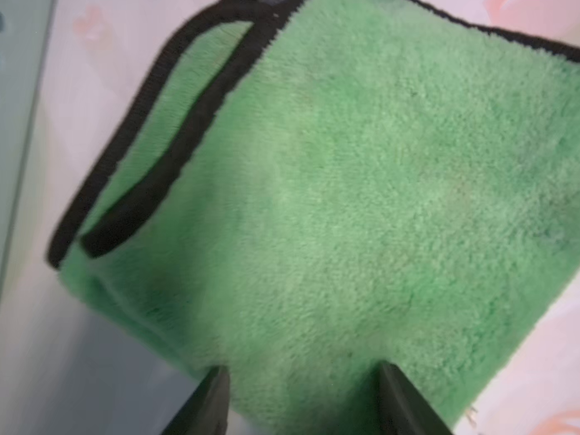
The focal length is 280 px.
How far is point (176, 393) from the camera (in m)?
0.118
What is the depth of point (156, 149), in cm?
11.5
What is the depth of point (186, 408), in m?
0.072
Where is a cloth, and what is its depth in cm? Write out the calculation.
Position in the image: (368, 202)
Edge pixels: (160, 52), (542, 314)
Span in the image = √((542 − 160)² + (314 − 52)²) = 463 px
Real span ≈ 17.6 cm
Distance = focal length × real span ÷ span in the image = 280 × 17.6 ÷ 463 = 10.6 cm
